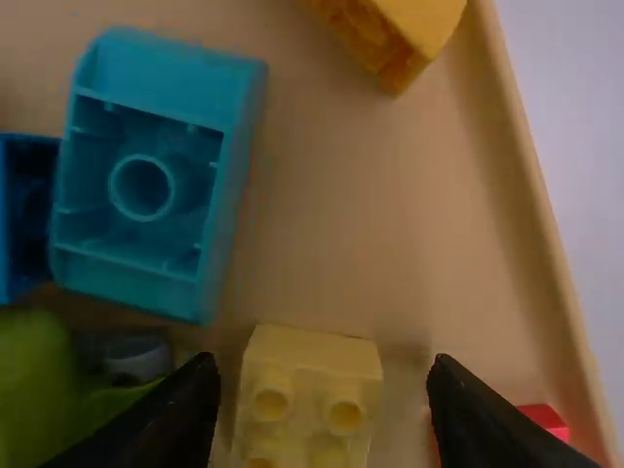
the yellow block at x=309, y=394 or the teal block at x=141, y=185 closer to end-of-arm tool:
The yellow block.
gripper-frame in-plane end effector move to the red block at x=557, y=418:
Right: 6.2 cm; down: 1.4 cm.
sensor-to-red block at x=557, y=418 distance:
9.9 cm.
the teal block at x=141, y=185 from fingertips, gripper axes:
Left: 3.8 cm; up: 4.8 cm; forward: 0.6 cm.
